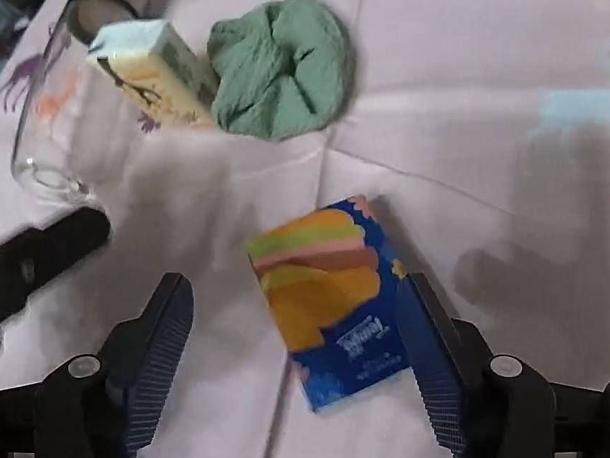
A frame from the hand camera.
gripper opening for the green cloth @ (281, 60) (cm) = 7.0
